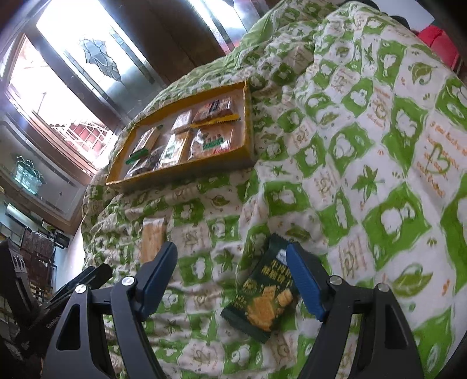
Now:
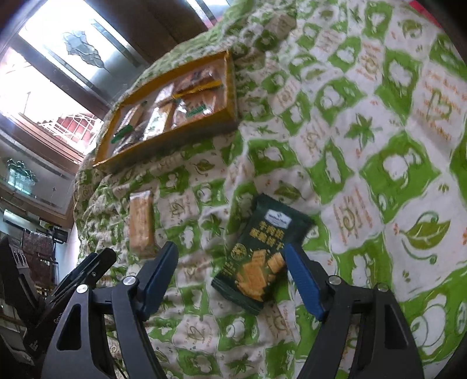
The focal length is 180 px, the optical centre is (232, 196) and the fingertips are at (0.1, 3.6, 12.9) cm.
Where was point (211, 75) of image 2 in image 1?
[229, 107]
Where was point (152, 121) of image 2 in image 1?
[168, 148]
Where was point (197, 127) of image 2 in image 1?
[214, 162]
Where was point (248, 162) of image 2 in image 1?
[263, 204]
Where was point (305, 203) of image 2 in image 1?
[314, 244]
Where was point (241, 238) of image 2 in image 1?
[253, 274]
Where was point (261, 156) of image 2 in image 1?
[276, 198]
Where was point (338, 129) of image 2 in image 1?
[346, 180]
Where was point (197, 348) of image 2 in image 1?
[202, 371]
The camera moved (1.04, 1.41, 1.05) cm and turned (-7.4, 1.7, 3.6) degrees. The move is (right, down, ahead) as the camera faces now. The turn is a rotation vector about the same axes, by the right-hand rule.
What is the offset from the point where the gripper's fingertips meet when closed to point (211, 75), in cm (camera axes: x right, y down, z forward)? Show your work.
In image 1: (229, 107)
Lens distortion: too large to triangulate
Depth by eye: about 22.3 cm
Right of the camera: about -3.2 cm
Down from the camera: about -18.2 cm
From the fingertips = (right, down, depth) - fingertips = (-3.2, -18.2, 22.3) - (0.1, 3.6, 12.9) = (-3.3, -21.8, 9.4) cm
Between the fingers? no
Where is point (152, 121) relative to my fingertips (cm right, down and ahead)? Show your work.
In image 1: (168, 148)
Lens distortion: too large to triangulate
Depth by eye: about 26.5 cm
Right of the camera: about -13.6 cm
Down from the camera: about -12.8 cm
From the fingertips = (right, down, depth) - fingertips = (-13.6, -12.8, 26.5) - (0.1, 3.6, 12.9) = (-13.7, -16.4, 13.6) cm
Between the fingers? no
